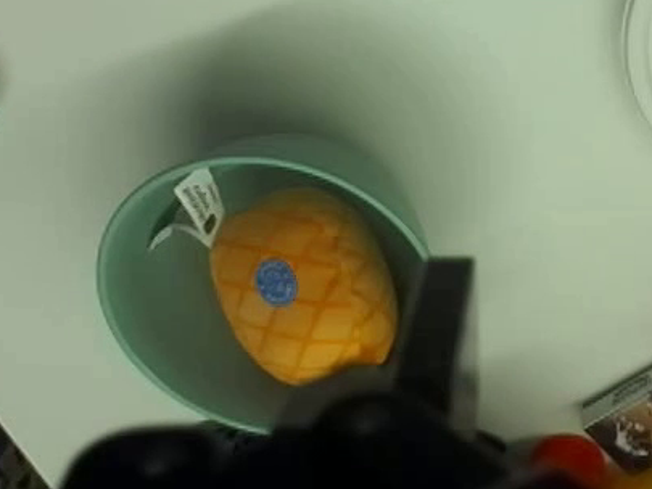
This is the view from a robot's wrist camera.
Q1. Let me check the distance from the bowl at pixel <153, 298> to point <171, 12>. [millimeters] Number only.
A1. 142

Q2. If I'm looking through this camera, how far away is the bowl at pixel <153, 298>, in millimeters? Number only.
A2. 620

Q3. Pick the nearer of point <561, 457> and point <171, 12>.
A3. point <171, 12>

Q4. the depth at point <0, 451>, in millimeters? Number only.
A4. 1229

